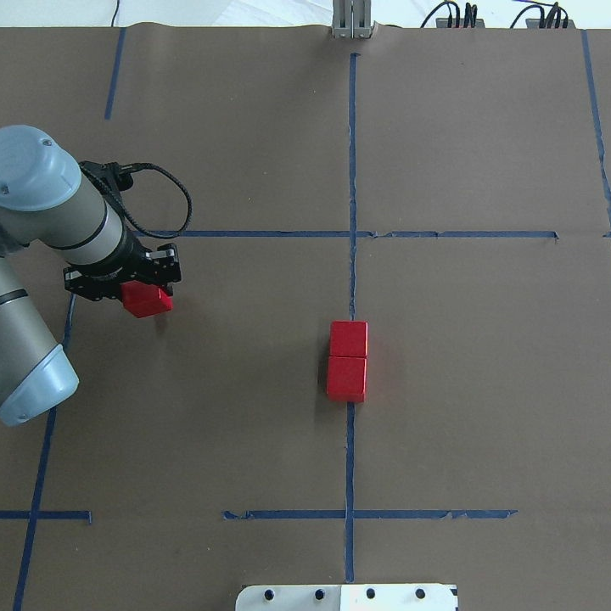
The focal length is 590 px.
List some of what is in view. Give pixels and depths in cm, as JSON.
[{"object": "aluminium profile post", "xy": [351, 19], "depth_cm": 99.2}]
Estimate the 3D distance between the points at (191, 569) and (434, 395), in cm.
37.9
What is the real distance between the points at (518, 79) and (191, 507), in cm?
83.8
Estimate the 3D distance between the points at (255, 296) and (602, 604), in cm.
60.1
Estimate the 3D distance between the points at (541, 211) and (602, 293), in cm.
15.5
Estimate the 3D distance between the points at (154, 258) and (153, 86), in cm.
41.3
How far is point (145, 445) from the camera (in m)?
0.788
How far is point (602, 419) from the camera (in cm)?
80.0
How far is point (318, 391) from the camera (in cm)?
81.3
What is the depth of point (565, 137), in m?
0.967
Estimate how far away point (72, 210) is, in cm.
55.3
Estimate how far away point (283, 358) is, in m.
0.828
